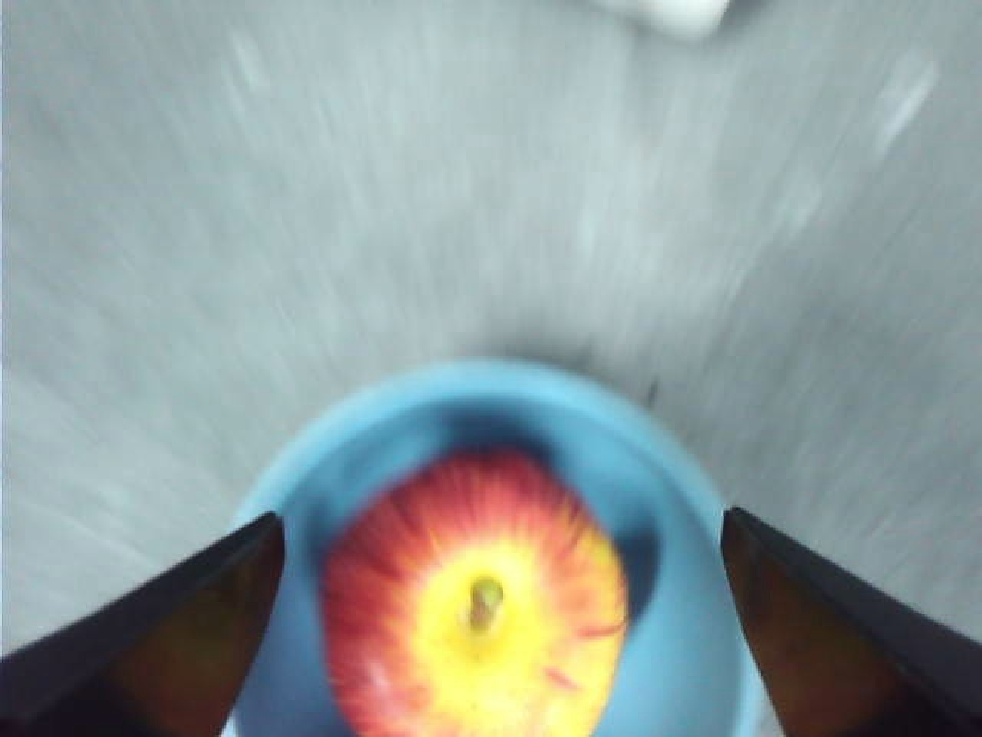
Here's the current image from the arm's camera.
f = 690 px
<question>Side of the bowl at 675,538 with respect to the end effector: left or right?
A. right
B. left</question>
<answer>A. right</answer>
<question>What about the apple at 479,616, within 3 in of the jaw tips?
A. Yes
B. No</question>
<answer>A. Yes</answer>
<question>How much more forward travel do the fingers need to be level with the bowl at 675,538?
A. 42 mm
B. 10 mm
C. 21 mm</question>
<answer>A. 42 mm</answer>
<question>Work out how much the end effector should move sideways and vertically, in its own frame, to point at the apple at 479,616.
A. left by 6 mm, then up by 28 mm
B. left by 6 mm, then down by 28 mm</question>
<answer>B. left by 6 mm, then down by 28 mm</answer>
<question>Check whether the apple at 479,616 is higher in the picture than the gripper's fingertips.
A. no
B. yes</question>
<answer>A. no</answer>
